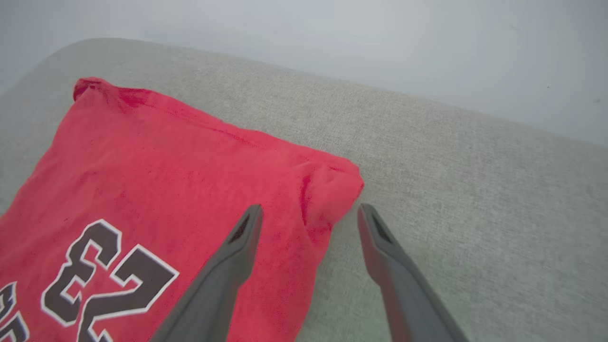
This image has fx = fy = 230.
The surface at (116, 230) is at a depth of 193mm.
In camera coordinates, the surface at (269, 270) has a depth of 164mm.
The distance from the camera to the surface at (152, 258) is 183mm.
Measured point to point, the surface at (231, 129) and the surface at (54, 48) are 919mm apart.
Relative to the camera, the surface at (110, 223) sits at a depth of 196mm.
Between the surface at (54, 48) and the surface at (194, 185), the greater distance from the camera belongs to the surface at (54, 48).
